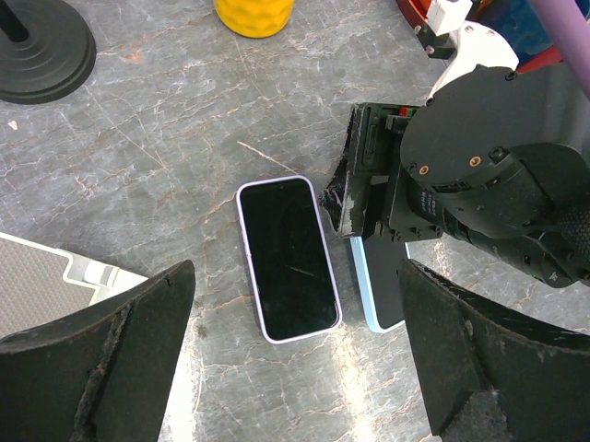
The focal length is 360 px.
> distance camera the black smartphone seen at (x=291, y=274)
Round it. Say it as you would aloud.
thirteen inches
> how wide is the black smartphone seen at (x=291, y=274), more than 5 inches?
no
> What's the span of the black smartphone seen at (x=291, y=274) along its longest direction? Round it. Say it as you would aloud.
six inches
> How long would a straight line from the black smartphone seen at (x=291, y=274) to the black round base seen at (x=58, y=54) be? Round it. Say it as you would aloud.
twelve inches
